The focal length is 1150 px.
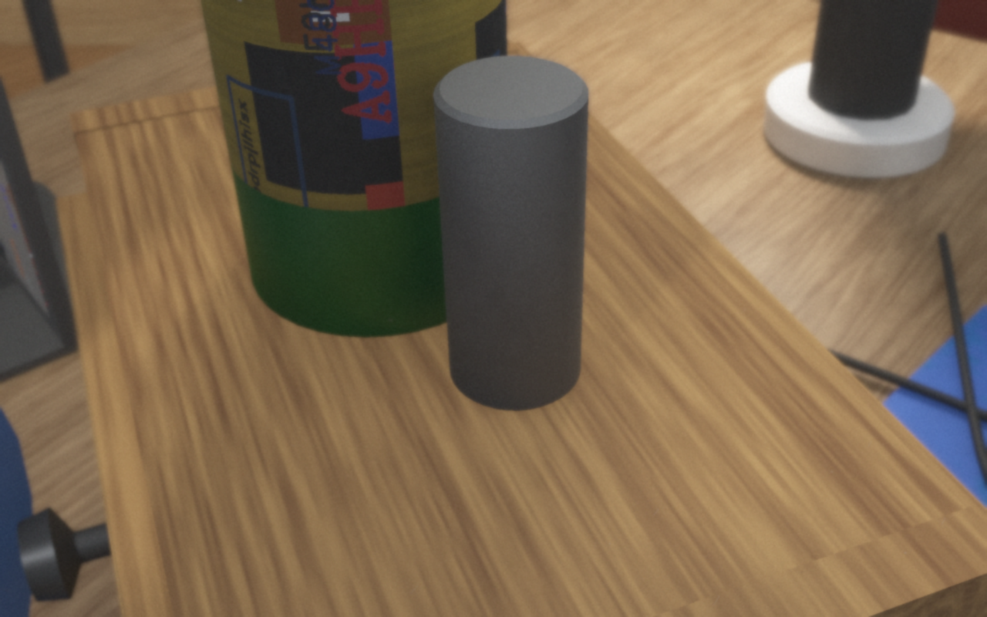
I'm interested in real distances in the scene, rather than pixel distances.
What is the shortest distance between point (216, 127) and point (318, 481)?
0.183m

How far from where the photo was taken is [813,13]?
110.0 centimetres

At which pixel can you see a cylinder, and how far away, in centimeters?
(513,227), 24.9 centimeters

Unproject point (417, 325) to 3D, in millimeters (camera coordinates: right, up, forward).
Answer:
(-20, -5, 307)

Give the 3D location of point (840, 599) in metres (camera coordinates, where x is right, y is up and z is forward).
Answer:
(0.071, -0.059, 0.234)

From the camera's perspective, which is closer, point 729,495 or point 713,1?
point 729,495

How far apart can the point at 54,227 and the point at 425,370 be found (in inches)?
23.28

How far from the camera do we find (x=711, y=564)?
243mm

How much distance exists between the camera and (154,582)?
265mm

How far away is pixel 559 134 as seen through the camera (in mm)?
239

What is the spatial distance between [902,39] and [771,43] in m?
0.241

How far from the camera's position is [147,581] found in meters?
0.266

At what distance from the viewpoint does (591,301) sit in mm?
318

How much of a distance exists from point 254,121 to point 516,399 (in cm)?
9.2

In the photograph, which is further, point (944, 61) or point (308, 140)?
point (944, 61)

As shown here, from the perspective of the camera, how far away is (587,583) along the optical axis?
0.239m

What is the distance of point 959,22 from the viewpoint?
109.22 inches

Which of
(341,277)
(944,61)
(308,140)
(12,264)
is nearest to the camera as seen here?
(308,140)
